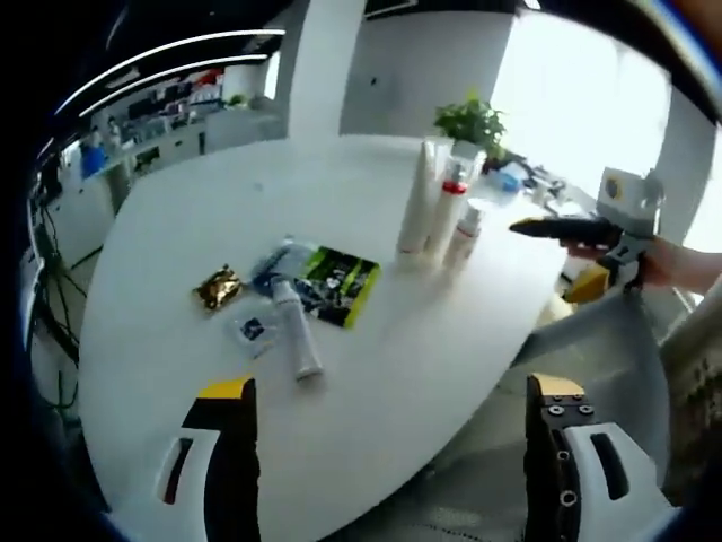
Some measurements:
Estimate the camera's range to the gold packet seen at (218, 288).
24.7 cm
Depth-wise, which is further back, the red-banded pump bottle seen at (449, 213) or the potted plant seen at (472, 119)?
The potted plant
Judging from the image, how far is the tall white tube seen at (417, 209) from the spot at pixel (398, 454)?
25.9 cm
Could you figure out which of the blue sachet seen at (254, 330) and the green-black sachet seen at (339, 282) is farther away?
The green-black sachet
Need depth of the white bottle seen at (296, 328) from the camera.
20.7 cm
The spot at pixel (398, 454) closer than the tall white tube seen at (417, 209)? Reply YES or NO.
YES
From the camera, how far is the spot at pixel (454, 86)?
184.5 cm
